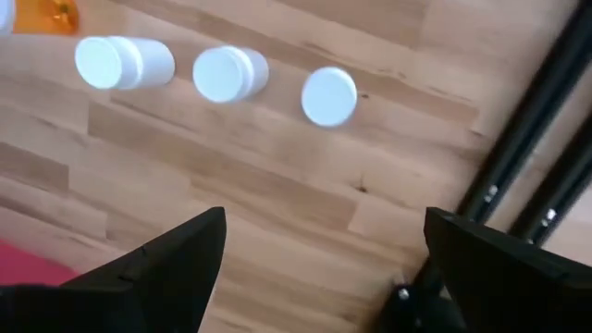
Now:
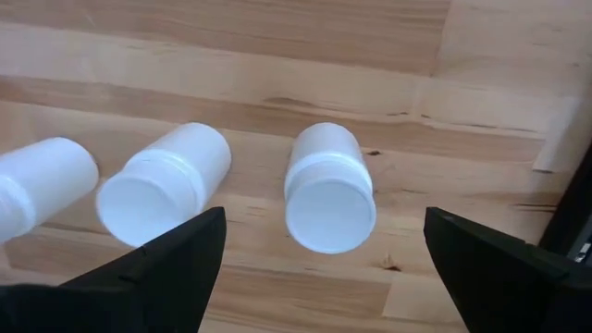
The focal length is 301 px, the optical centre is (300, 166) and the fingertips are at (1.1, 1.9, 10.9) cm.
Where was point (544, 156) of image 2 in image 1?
[477, 122]
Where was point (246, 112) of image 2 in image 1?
[285, 48]
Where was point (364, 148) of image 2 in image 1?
[358, 91]
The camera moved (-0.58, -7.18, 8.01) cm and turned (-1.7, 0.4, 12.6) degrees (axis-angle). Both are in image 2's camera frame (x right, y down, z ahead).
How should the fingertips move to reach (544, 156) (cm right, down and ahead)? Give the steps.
Same point in image 1: (477, 122)
Lens distortion: small
Corrected for the turn = (477, 122) rotated by (1.7, -0.4, -12.6) degrees = (461, 76)
Disparity in x = 461 - 544 = -83 px
Pixels from centre = 461 - 300 = 161 px
Depth = (focal length * move right - pixels from centre * move ahead) / disparity = (301 * (-0.58) - 161 * 8.01) / (-83) = (-174.58 - 1289.61) / (-83) = -1464.19 / (-83) = 17.6 cm
Right of the camera = (x - centre x) * depth / focal length = (544 - 300) * 17.6 / 301 = 14.3 cm
Down from the camera = (y - centre y) * depth / focal length = (156 - 166) * 17.6 / 301 = -0.6 cm
From the fingertips = (right, down, depth) - fingertips = (14.3, -0.6, 17.6) - (1.1, 1.9, 10.9) = (13.2, -2.5, 6.7) cm
If I closed now, would that point be between the fingertips? no
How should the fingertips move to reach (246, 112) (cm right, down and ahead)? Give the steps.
Same point in image 1: (285, 48)
Lens distortion: small
Corrected for the turn = (285, 48) rotated by (1.7, -0.4, -12.6) degrees = (256, 44)
Disparity in y = 44 - 112 = -68 px
Pixels from centre = 44 - 166 = -122 px
Depth = (focal length * move down - pixels from centre * move ahead) / disparity = (301 * (-7.18) - (-122) * 8.01) / (-68) = (-2161.18 - (-977.22)) / (-68) = -1183.96 / (-68) = 17.4 cm
Right of the camera = (x - centre x) * depth / focal length = (246 - 300) * 17.4 / 301 = -3.1 cm
Down from the camera = (y - centre y) * depth / focal length = (112 - 166) * 17.4 / 301 = -3.1 cm
From the fingertips = (right, down, depth) - fingertips = (-3.1, -3.1, 17.4) - (1.1, 1.9, 10.9) = (-4.2, -5.0, 6.5) cm
If I closed now, would that point be between the fingertips? no
